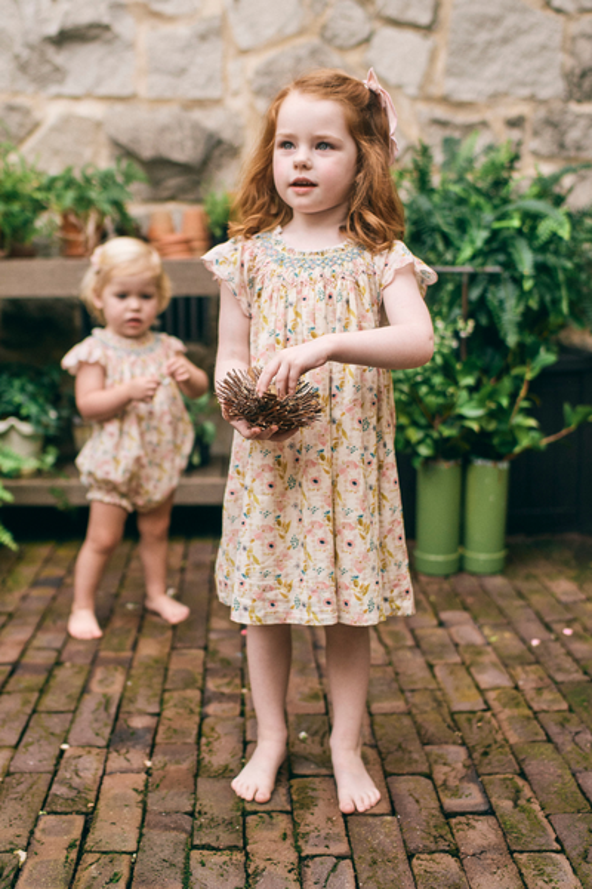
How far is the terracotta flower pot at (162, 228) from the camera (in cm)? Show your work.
Edges: (159, 210), (159, 240)
Real size ~ 14.0 cm
Apparent size = 240 - 210 = 30 px
Focal length ~ 790 px
Depth = focal length * real size / apparent size = 790 * 14.0 / 30 = 368.7 cm
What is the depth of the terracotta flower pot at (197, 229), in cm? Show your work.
Edges: (192, 207), (198, 256)
Real size ~ 22.7 cm
Apparent size = sqrt((198 - 192)**2 + (256 - 207)**2) = 49 px
Depth = focal length * real size / apparent size = 790 * 22.7 / 49 = 366.0 cm
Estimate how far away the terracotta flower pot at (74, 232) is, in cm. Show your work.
Edges: (70, 212), (73, 257)
Real size ~ 20.0 cm
Apparent size = sqrt((73 - 70)**2 + (257 - 212)**2) = 45 px
Depth = focal length * real size / apparent size = 790 * 20.0 / 45 = 351.1 cm
